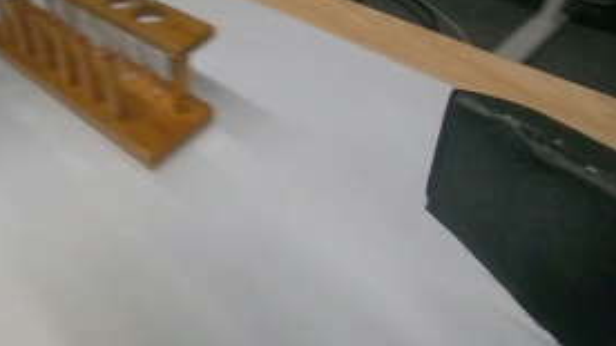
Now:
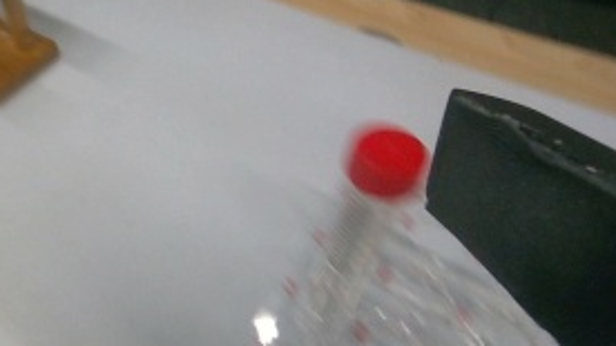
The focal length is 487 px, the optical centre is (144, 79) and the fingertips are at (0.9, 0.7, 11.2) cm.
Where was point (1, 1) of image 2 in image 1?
[167, 63]
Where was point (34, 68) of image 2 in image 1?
[190, 131]
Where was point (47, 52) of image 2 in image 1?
[202, 115]
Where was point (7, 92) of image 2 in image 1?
[165, 155]
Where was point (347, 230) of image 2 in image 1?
out of view
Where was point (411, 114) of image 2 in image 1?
out of view
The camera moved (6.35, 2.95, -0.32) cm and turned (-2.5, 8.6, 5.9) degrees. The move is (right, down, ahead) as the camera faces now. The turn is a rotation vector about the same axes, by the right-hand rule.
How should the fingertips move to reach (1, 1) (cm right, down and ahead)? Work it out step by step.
In image 1: (167, 63)
Lens distortion: small
Without the rotation = (167, 63) rotated by (2.5, -8.6, -5.9) degrees = (91, 43)
Parallax in x = 91 − 1 = 90 px
Pixels from centre = 91 − 144 = -53 px
Depth = (focal length × move right − pixels from centre × move ahead) ÷ parallax = (487 × 6.35 − (-53) × (-0.32)) ÷ 90 = (3092.45 − 16.96) ÷ 90 = 3075.49 ÷ 90 = 34.2 cm
Right of the camera = (x − centre x) × depth ÷ focal length = (1 − 144) × 34.2 ÷ 487 = -10.0 cm
Down from the camera = (y − centre y) × depth ÷ focal length = (1 − 79) × 34.2 ÷ 487 = -5.5 cm
From the fingertips = (right, down, depth) − fingertips = (-10.0, -5.5, 34.2) − (0.9, 0.7, 11.2) = (-10.9, -6.2, 23.0) cm
Between the fingers? no
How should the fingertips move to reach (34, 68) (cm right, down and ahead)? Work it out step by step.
In image 1: (190, 131)
Lens distortion: small
Without the rotation = (190, 131) rotated by (2.5, -8.6, -5.9) degrees = (121, 108)
Parallax in x = 121 − 34 = 87 px
Pixels from centre = 121 − 144 = -23 px
Depth = (focal length × move right − pixels from centre × move ahead) ÷ parallax = (487 × 6.35 − (-23) × (-0.32)) ÷ 87 = (3092.45 − 7.36) ÷ 87 = 3085.09 ÷ 87 = 35.5 cm
Right of the camera = (x − centre x) × depth ÷ focal length = (34 − 144) × 35.5 ÷ 487 = -8.0 cm
Down from the camera = (y − centre y) × depth ÷ focal length = (68 − 79) × 35.5 ÷ 487 = -0.8 cm
From the fingertips = (right, down, depth) − fingertips = (-8.0, -0.8, 35.5) − (0.9, 0.7, 11.2) = (-8.9, -1.5, 24.3) cm
Between the fingers? no
